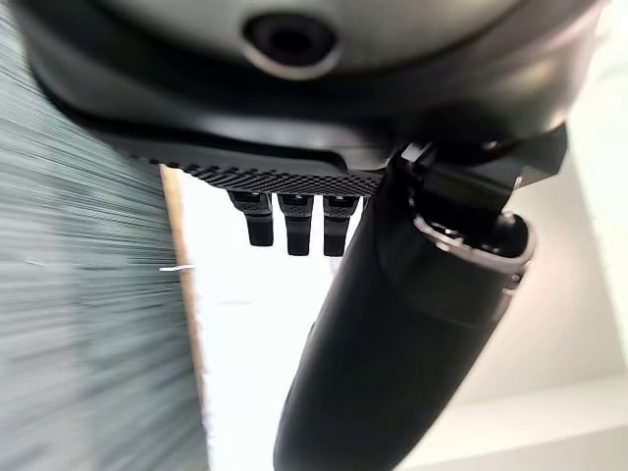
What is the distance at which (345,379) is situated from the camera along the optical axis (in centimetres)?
8.5

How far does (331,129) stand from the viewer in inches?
2.11

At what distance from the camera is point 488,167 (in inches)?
2.70

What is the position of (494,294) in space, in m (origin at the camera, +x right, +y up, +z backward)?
(0.039, -0.011, -0.071)

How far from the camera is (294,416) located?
121mm

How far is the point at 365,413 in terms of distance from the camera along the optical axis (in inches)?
3.29

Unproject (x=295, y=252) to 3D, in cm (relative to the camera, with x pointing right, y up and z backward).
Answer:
(-2.3, -0.4, -21.4)

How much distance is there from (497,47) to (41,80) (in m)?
0.074

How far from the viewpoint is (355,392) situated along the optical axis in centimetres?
8.3

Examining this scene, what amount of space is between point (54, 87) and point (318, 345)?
95 mm

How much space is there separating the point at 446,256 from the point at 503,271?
0.046ft

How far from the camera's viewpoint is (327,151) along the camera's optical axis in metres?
0.061

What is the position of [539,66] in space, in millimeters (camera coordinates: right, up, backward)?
(33, 28, -46)

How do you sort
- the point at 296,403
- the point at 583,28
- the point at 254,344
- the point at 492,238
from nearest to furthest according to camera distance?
the point at 583,28
the point at 492,238
the point at 296,403
the point at 254,344

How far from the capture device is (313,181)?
8.2 centimetres

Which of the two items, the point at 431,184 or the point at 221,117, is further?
the point at 431,184

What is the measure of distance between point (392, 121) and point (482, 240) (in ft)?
0.123

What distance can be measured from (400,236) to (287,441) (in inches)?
4.37

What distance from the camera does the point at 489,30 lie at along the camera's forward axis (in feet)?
0.143

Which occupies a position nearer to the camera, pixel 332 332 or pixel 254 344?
pixel 332 332

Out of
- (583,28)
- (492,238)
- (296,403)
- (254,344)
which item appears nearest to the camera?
(583,28)

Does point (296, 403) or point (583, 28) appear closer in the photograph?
point (583, 28)
